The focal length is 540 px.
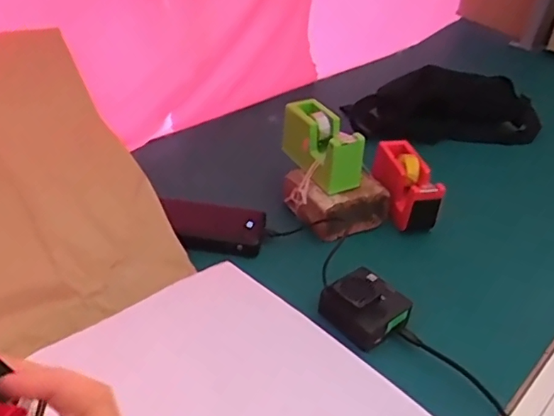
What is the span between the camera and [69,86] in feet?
2.078

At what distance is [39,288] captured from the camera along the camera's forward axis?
1.829 feet

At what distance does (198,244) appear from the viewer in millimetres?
670

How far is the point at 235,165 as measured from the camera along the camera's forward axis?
0.928 metres

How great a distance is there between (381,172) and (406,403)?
340mm

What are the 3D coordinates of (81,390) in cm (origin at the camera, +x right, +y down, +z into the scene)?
(-8.9, 8.3, 24.5)

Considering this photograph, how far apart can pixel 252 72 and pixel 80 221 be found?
527mm

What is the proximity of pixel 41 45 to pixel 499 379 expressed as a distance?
103.3 centimetres

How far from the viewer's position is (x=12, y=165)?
1.886ft

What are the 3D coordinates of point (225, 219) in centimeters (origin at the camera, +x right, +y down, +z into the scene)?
(-6.7, 1.5, 70.8)

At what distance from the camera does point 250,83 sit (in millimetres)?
1021

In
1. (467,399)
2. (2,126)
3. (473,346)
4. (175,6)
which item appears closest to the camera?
(467,399)

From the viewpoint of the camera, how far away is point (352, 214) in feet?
2.306

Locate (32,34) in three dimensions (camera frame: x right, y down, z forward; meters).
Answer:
(-0.290, -0.206, 0.638)

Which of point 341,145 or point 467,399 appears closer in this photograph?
point 467,399

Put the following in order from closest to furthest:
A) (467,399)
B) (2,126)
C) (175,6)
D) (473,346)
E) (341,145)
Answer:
(467,399), (2,126), (341,145), (175,6), (473,346)

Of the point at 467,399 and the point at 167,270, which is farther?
the point at 167,270

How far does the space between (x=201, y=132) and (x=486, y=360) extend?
28.37 inches

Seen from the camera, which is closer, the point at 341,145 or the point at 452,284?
the point at 341,145

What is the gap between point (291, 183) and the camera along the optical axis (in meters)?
0.736

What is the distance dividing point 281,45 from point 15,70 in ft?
1.589

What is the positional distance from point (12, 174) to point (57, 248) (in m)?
0.093

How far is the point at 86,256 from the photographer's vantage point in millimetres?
585
